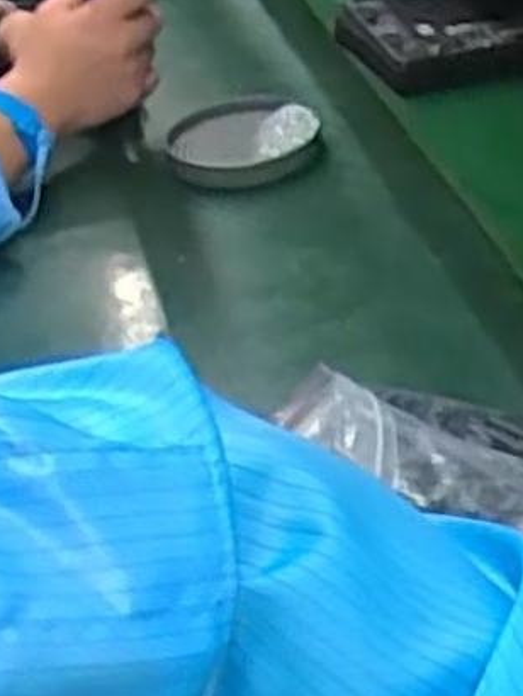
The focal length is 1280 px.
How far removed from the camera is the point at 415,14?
1.037 meters

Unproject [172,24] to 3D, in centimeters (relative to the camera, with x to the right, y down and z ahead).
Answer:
(-7.9, -28.8, 113.2)

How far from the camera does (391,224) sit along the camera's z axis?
2.631 ft

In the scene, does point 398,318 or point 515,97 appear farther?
point 515,97

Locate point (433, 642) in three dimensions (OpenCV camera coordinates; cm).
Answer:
(4.0, 6.8, 29.7)

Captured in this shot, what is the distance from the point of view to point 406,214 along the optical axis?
0.807m

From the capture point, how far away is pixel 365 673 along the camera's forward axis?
0.956 feet

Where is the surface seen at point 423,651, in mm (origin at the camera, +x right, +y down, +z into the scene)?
(37, 70, 296)

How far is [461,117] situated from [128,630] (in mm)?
738

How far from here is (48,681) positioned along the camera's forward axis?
265 millimetres

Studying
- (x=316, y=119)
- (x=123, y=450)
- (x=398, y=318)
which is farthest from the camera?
(x=316, y=119)

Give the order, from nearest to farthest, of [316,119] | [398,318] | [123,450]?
[123,450], [398,318], [316,119]

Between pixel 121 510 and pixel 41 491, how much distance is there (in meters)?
0.018

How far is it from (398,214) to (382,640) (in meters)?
0.538

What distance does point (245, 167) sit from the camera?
853 millimetres

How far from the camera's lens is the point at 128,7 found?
2.961 ft

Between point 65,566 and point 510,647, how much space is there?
0.103 m

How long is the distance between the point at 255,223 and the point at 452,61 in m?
0.256

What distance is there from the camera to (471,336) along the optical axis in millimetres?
705

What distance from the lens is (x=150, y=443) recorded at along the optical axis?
0.295m

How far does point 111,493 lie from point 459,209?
0.572 m

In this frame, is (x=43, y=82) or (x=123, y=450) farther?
(x=43, y=82)
